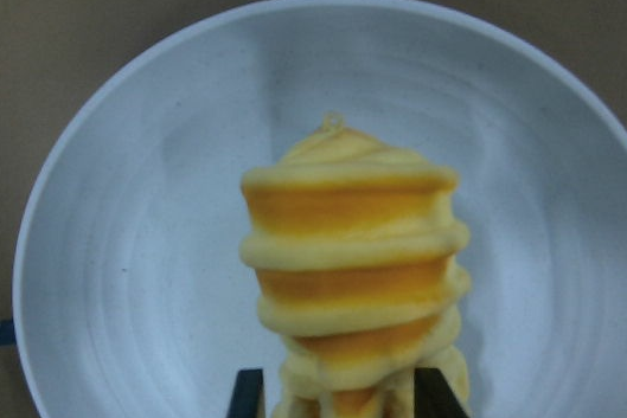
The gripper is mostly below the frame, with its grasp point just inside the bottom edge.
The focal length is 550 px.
Which horizontal and vertical shift centers the end effector on the plate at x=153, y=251? Use centimetres. Roughly is fine.
Answer: left by 6; up by 4
Determine, in the wrist camera frame, whether the TCP must shift up or down to point straight at the loaf.
Answer: up
